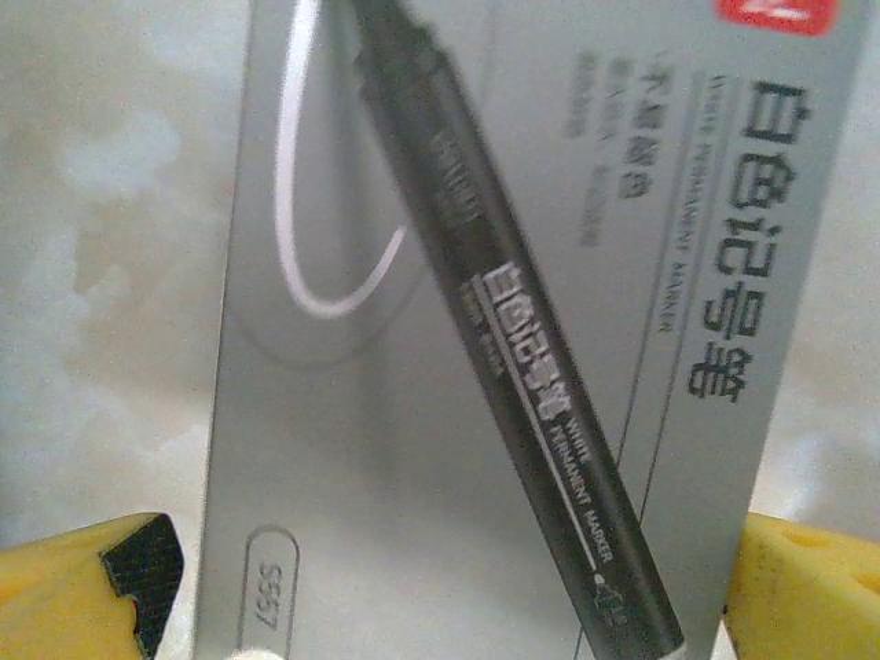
How far are you from the box @ 413,413? Measure from the fingertips. (in metres) Round it. Tell me briefly. -> Distance is 0.03 m.
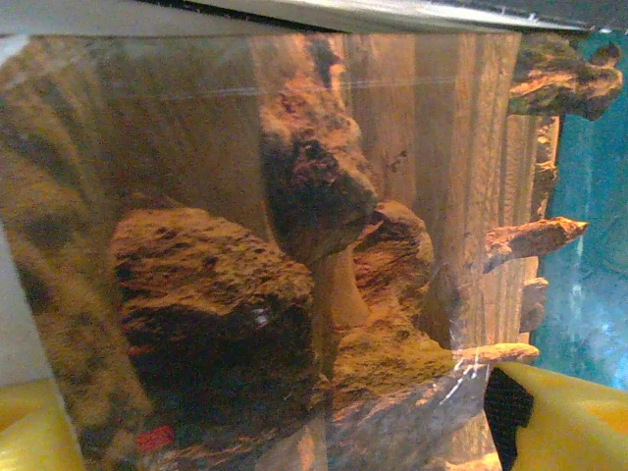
How far are you from the rocky cover @ 294,245? Measure from the fingertips. (in metres) Round it. Tell me briefly. -> Distance is 0.03 m.
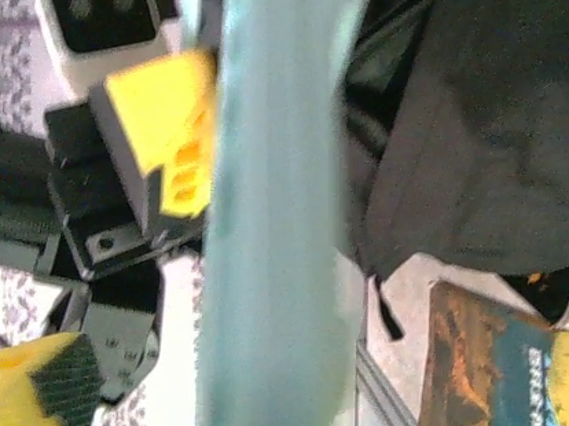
How far are you from the blurred calculator @ 272,165? Measure from the fingertips. (in metres) Round it. Tell me briefly. -> Distance is 0.04 m.
